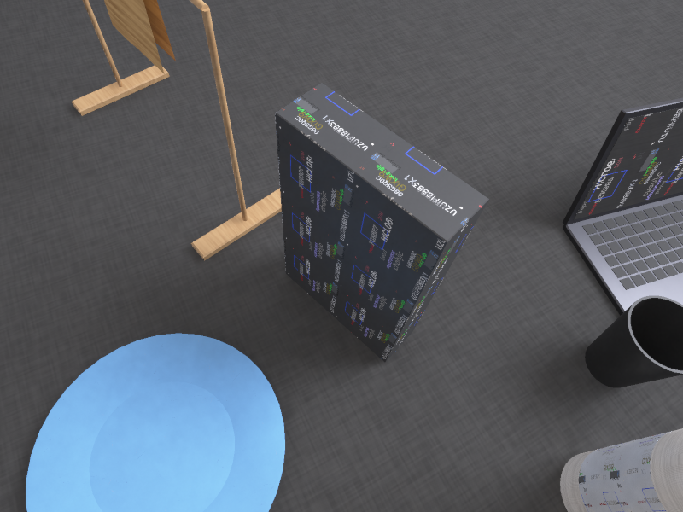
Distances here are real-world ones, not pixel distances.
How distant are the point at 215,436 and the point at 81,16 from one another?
827mm

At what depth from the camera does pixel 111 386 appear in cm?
52.2

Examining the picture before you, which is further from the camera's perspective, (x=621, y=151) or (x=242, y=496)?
(x=621, y=151)

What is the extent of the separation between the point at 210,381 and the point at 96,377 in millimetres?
127

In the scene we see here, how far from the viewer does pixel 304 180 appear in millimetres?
415

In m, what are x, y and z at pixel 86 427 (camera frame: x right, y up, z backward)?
(-0.280, -0.188, -0.501)

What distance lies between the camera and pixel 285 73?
827mm

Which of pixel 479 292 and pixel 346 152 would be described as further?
pixel 479 292

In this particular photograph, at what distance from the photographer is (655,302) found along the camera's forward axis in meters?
0.52

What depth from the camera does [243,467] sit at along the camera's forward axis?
0.49 m

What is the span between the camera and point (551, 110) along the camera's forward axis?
83.0cm

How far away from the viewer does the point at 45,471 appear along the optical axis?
0.47m

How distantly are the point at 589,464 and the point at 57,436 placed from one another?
563mm

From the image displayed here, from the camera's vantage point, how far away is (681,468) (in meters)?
0.35

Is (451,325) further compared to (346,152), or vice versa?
(451,325)

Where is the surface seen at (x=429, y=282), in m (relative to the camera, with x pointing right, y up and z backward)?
(0.077, -0.023, -0.398)

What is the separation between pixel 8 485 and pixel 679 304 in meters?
0.75
